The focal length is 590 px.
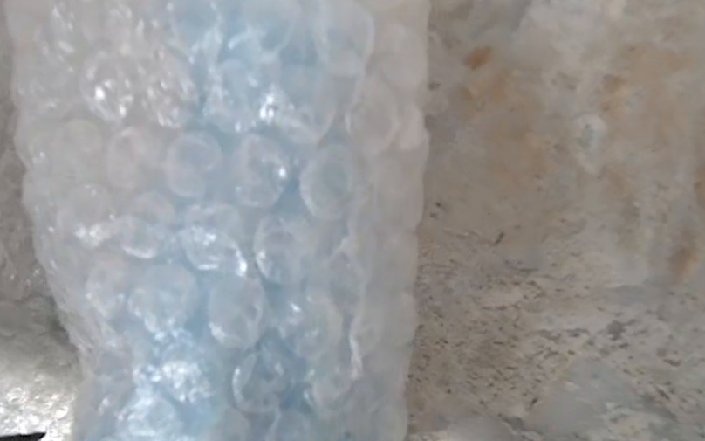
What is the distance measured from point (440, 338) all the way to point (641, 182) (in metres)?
0.051

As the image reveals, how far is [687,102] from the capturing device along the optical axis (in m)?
0.119

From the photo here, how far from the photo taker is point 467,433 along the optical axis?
5.26 inches

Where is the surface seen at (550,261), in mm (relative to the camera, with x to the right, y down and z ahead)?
(42, 9, 127)

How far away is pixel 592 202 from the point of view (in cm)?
12.4

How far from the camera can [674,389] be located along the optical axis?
0.123m

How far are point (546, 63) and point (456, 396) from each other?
0.229ft

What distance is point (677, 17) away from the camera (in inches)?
4.66

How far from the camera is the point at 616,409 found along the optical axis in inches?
4.94

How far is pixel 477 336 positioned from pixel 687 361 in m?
0.042

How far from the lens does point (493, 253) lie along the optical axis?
0.426ft

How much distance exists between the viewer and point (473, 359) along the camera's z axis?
132 mm

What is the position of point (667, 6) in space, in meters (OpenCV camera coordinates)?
(0.060, -0.038, 0.119)

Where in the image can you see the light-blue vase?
(240,267)
